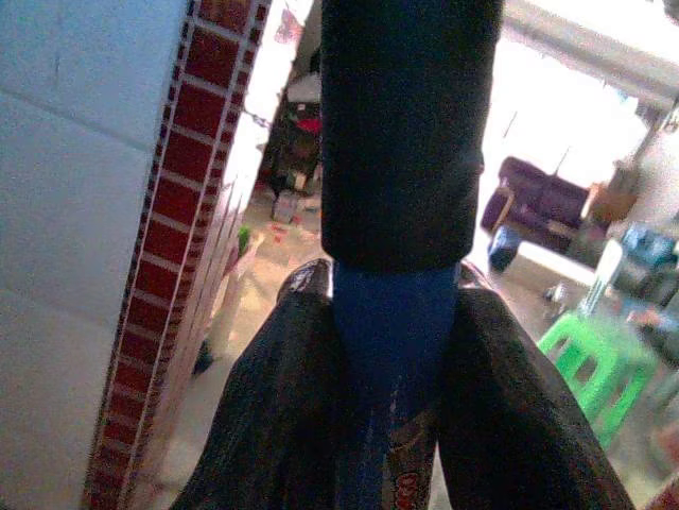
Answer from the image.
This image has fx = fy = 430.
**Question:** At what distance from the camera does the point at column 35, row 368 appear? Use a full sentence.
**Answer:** The camera sees the point at column 35, row 368 at a depth of 53.3 cm.

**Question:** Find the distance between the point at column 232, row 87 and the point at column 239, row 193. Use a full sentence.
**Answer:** The straight-line distance between the point at column 232, row 87 and the point at column 239, row 193 is 16.5 cm.

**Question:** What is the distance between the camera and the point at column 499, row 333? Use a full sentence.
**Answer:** The point at column 499, row 333 lies at roughly 6.5 cm from the camera.

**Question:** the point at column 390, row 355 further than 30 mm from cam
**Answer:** yes

